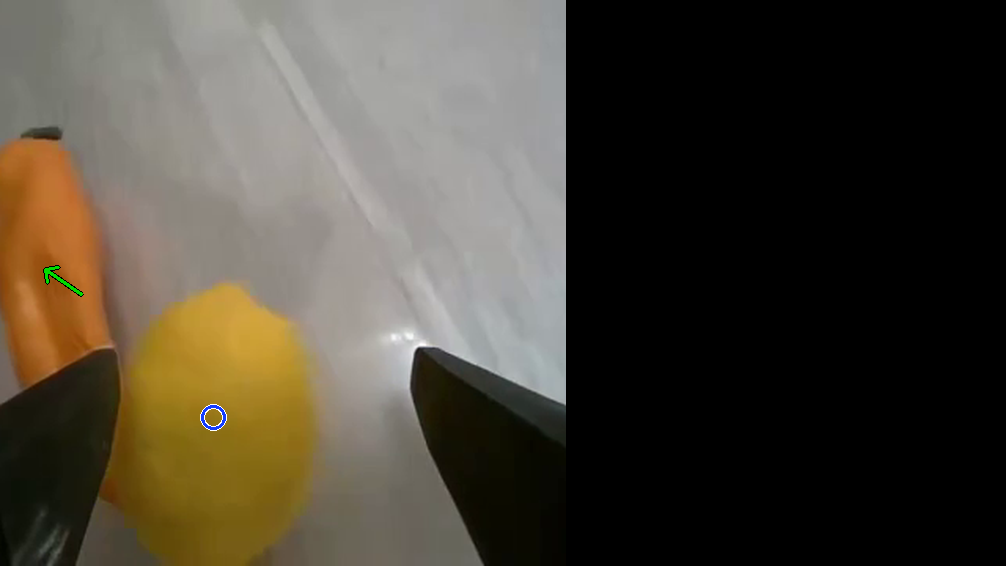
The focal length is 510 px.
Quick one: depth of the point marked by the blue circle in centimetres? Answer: 11.0 cm
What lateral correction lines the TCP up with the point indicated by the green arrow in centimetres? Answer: Left 6.2 cm
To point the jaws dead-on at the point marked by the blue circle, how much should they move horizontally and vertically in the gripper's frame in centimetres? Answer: Left 1.2 cm, then down 1.0 cm
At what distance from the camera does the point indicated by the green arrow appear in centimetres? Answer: 15.0 cm
